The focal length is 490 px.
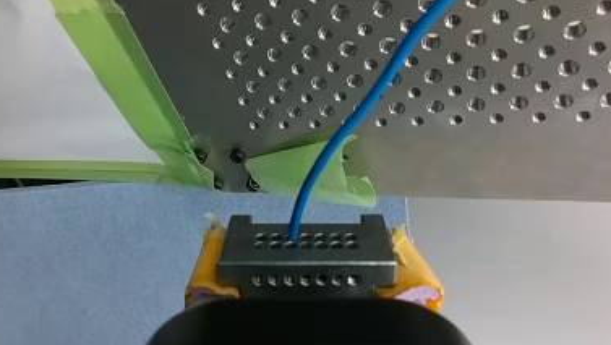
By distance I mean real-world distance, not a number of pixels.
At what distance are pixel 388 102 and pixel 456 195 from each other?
0.088m

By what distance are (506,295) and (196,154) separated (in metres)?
0.279

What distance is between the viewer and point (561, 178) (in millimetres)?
287

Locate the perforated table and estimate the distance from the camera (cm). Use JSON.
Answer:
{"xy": [519, 157], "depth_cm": 28.2}

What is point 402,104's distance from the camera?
10.79 inches

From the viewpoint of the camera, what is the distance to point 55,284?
1.667ft

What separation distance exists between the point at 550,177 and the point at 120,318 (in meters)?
0.441

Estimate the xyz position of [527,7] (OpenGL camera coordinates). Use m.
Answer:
(0.096, 0.071, -0.215)

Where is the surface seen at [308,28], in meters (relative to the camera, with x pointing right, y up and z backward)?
(0.002, 0.073, -0.247)

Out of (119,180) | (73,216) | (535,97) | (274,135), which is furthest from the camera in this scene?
(73,216)

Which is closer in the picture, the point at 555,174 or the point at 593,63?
the point at 593,63

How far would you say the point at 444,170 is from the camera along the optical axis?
305 mm

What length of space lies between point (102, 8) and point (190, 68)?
0.056 m

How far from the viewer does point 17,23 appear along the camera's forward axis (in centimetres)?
29.2

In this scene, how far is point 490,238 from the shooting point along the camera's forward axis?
0.362m

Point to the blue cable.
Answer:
[367, 106]

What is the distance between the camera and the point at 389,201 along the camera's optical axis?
1.193 ft

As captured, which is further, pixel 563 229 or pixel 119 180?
pixel 119 180

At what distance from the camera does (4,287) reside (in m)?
0.524
